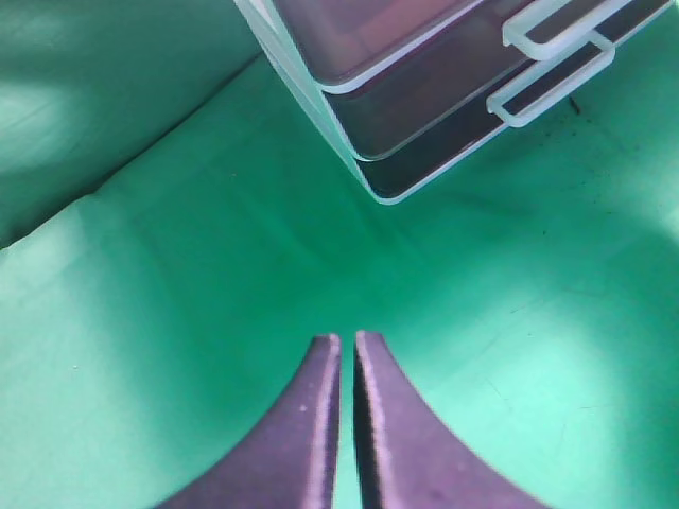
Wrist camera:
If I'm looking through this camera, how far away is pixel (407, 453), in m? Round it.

0.07 m.

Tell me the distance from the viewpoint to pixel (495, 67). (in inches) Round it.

14 in.

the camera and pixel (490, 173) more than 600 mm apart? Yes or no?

No.

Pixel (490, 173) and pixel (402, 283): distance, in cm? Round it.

13 cm.

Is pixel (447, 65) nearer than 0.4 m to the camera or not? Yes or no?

Yes.

